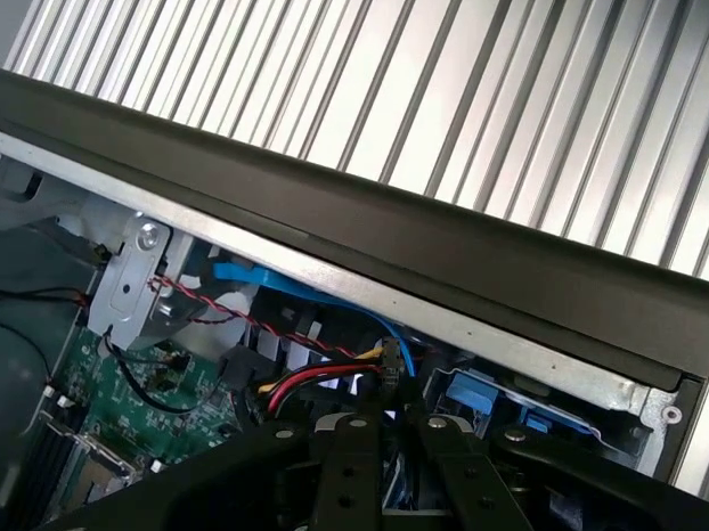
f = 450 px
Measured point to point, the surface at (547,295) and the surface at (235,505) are 11.0 cm apart.
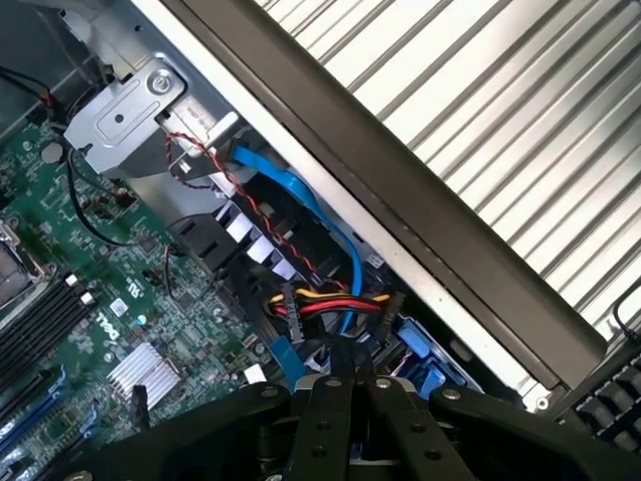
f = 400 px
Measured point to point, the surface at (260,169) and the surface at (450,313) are 11.6 cm apart.
